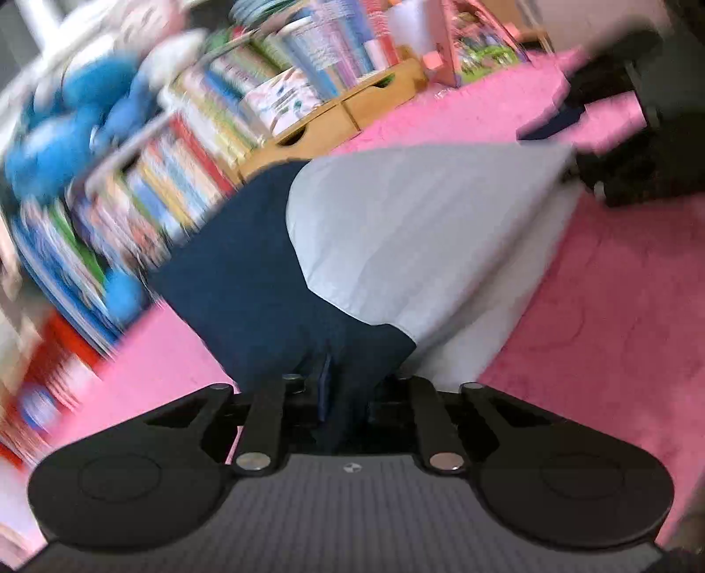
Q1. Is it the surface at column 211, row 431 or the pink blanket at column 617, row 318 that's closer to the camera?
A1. the surface at column 211, row 431

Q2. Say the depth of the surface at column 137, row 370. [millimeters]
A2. 332 mm

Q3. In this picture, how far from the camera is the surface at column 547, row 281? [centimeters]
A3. 15 cm

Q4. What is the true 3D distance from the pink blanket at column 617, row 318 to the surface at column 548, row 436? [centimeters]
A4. 10 cm

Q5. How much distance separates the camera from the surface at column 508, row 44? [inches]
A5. 18 in

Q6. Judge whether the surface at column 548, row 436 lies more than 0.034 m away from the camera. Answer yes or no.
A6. yes

